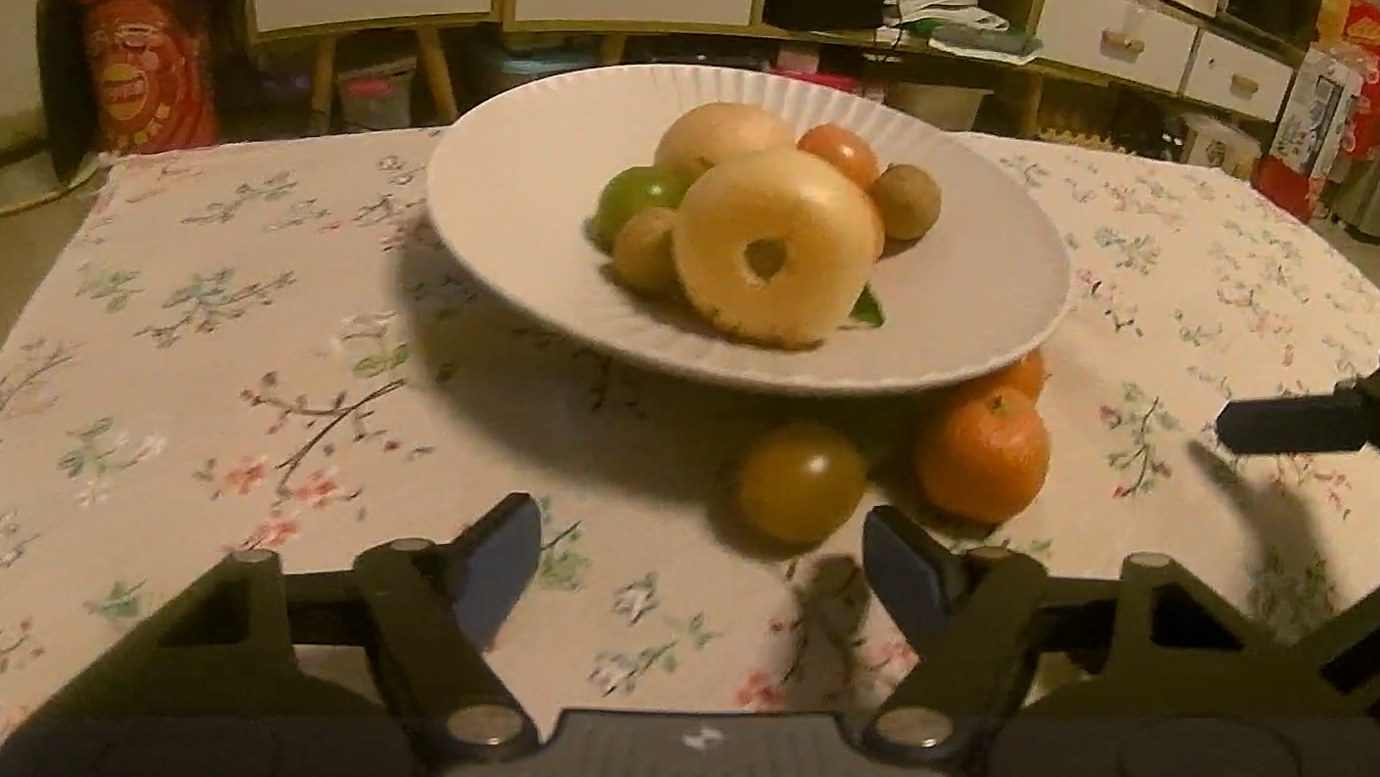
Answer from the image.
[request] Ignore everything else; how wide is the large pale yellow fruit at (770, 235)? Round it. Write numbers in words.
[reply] Five centimetres
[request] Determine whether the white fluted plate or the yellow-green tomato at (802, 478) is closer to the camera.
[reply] The yellow-green tomato
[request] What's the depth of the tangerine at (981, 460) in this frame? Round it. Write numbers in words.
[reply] Seventeen centimetres
